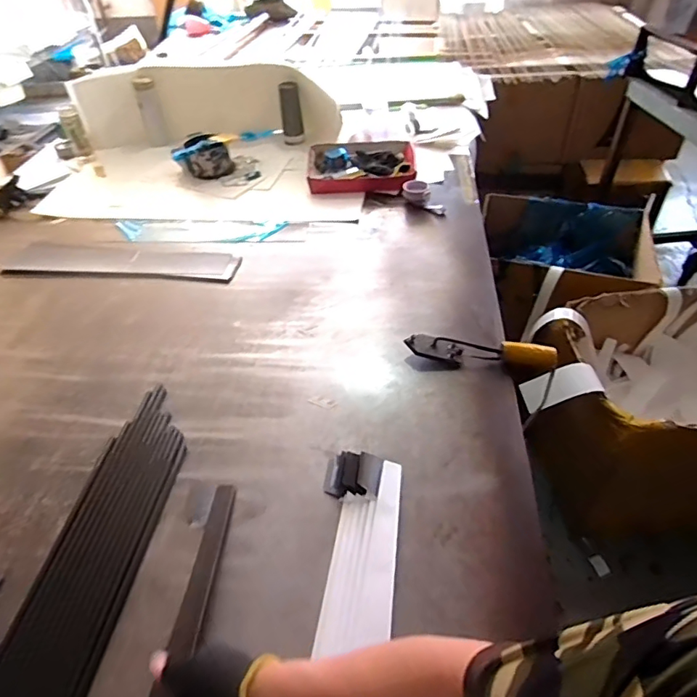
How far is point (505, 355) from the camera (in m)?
0.885
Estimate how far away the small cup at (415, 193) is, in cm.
131.5
